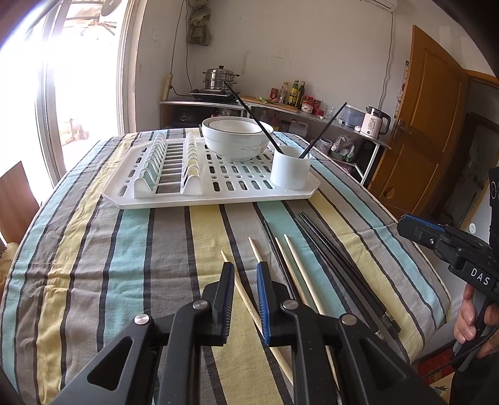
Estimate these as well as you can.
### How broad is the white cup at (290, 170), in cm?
6.5

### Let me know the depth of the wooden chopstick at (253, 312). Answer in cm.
16.9

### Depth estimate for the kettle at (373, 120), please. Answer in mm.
1022

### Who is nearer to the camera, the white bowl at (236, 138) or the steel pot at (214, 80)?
white bowl

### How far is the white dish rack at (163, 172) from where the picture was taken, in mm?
336

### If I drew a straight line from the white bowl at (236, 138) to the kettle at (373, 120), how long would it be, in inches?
50.4

